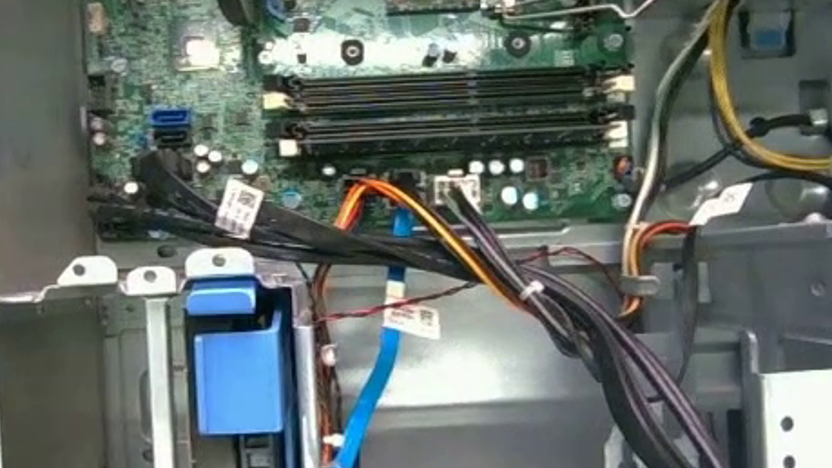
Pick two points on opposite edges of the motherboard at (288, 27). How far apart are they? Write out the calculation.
Physical size ≈ 24.7 cm
Edge pixels: (86, 27), (628, 27)
Size in the image = 628 - 86 = 542 px
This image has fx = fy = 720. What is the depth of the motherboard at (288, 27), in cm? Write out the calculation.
Depth = focal length × physical size / size in the image = 720 × 24.7 / 542 = 32.8 cm
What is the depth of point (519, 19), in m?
0.323
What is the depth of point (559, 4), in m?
0.325
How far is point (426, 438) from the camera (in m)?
0.347
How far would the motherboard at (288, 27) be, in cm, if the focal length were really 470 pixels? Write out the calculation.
Depth = focal length × physical size / size in the image = 470 × 24.7 / 542 = 21.4 cm
